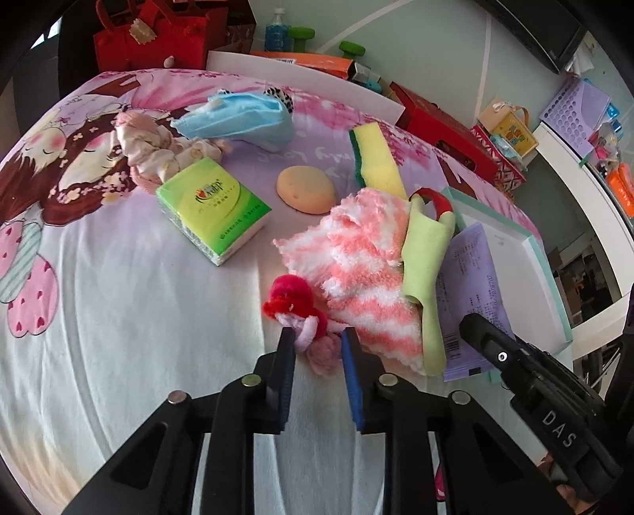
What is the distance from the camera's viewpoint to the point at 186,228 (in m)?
0.129

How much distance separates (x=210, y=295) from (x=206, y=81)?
0.361 metres

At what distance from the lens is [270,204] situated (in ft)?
0.579

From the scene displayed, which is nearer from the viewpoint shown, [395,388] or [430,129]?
[395,388]

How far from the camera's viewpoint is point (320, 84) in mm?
352

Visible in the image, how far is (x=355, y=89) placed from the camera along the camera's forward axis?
0.359 m

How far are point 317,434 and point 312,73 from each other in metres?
0.505

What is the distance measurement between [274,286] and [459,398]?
0.101m

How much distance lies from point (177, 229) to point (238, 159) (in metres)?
0.089

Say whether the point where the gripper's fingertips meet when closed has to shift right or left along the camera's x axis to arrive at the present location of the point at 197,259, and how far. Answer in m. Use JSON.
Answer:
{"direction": "left", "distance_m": 0.072}

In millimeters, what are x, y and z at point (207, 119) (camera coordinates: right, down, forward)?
(-82, -116, 144)

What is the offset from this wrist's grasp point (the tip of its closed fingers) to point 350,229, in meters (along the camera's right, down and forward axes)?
(0.019, -0.058, 0.000)

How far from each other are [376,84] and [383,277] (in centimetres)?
66.1

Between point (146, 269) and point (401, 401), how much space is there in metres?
0.146

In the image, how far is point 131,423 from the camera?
7.9 centimetres

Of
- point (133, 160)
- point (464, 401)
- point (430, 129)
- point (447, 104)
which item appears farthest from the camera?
point (447, 104)

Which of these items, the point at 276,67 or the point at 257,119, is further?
the point at 276,67

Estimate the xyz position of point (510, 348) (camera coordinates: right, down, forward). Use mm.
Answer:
(104, 41, 94)

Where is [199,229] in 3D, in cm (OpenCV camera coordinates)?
(-6.6, -2.5, 12.6)

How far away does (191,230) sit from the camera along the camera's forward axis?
0.415 feet

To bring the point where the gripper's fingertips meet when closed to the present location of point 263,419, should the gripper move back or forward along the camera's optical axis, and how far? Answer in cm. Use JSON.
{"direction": "back", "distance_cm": 6.6}

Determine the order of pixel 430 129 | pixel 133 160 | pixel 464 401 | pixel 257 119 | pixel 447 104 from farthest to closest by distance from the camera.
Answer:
pixel 447 104 → pixel 430 129 → pixel 257 119 → pixel 133 160 → pixel 464 401

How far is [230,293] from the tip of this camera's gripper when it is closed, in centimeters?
5.4

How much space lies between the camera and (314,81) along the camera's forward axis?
1.141ft

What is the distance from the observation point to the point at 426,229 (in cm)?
10.4

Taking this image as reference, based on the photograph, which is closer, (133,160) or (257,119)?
(133,160)

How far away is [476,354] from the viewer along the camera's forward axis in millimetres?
123
